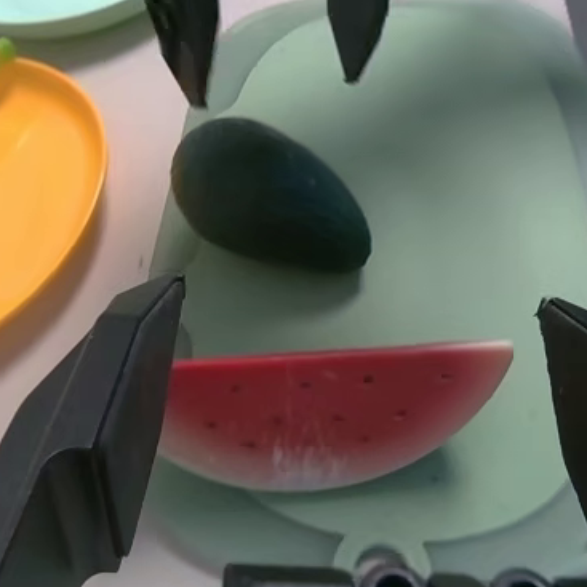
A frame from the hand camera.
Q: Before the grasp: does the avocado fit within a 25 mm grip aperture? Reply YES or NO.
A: NO.
